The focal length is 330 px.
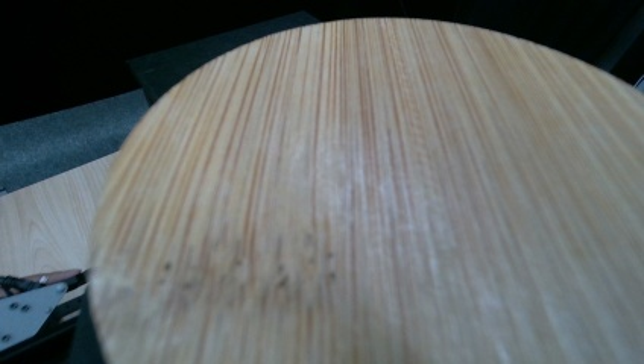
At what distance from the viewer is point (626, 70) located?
6.337ft

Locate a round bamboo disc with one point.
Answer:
[365,197]
